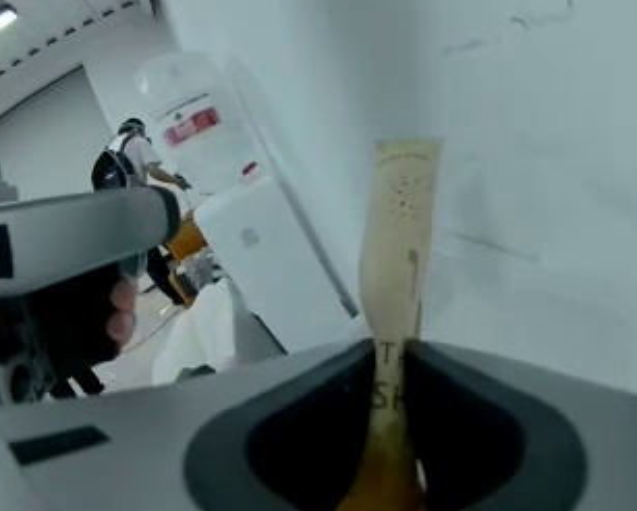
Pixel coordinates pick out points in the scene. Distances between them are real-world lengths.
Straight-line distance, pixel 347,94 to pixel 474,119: 8 in.
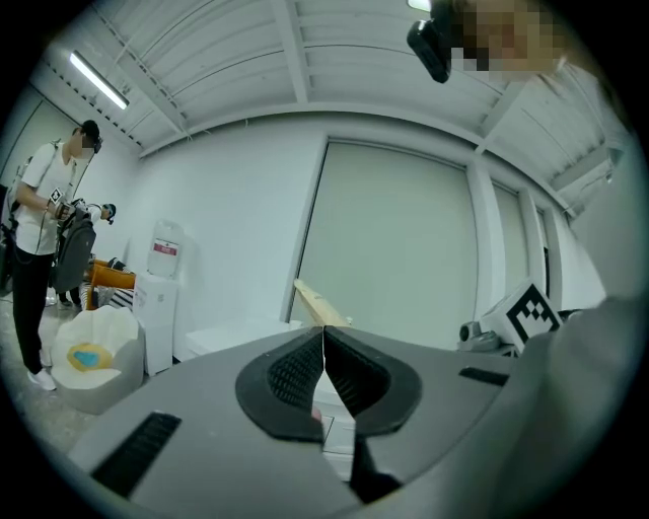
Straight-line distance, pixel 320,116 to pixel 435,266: 73 in.
